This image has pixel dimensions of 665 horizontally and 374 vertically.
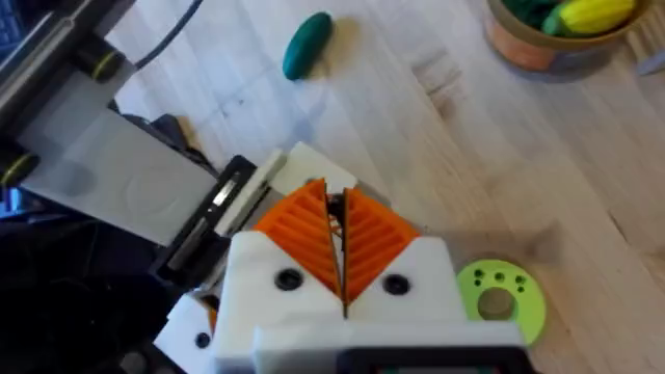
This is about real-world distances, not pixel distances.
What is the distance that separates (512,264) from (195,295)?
0.307 m

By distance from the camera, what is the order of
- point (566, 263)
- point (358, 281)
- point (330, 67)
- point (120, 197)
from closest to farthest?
point (358, 281)
point (120, 197)
point (566, 263)
point (330, 67)

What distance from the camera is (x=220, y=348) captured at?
0.113 m

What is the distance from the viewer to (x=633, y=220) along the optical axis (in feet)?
1.231

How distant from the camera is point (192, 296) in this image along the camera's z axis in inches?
10.32

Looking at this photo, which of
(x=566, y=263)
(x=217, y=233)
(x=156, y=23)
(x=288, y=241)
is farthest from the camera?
(x=156, y=23)

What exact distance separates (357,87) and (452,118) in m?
0.115

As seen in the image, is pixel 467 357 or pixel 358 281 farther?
pixel 358 281

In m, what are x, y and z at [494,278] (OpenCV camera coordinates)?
(0.155, 0.097, 0.376)

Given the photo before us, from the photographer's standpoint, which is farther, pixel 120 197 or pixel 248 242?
pixel 120 197

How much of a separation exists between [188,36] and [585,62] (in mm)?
478

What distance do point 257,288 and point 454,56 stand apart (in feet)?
1.252

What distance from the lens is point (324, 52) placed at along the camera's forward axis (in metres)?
0.464

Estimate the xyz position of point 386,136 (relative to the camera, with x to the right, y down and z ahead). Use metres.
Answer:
(0.056, -0.052, 0.435)

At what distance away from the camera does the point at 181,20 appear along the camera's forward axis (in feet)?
1.633

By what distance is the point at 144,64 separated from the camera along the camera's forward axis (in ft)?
1.647

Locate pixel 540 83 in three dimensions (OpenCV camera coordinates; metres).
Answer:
(0.220, -0.106, 0.409)

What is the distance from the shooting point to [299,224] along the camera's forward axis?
166 millimetres

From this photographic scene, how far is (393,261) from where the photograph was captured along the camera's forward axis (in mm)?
148

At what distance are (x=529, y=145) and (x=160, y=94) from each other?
0.456 metres

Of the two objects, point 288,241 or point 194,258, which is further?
point 194,258

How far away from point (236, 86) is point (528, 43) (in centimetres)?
33.1

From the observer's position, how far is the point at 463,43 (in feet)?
1.414
